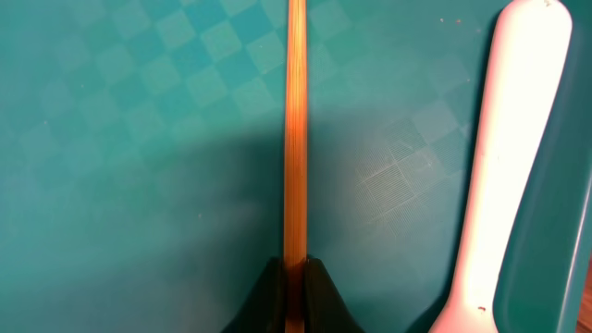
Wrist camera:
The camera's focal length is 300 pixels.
In this image, the depth of the spot at pixel (406, 187) is roughly ten centimetres.
The distance from the spot at pixel (77, 116) to the spot at pixel (406, 187) is twelve centimetres.
Measured in 3D, the distance from the spot at pixel (194, 238) to the spot at pixel (407, 229) is seven centimetres.
From the viewpoint of this photo, the spot at pixel (194, 238) is ten centimetres away.
Looking through the camera, the spot at pixel (156, 101) is about eleven centimetres away.
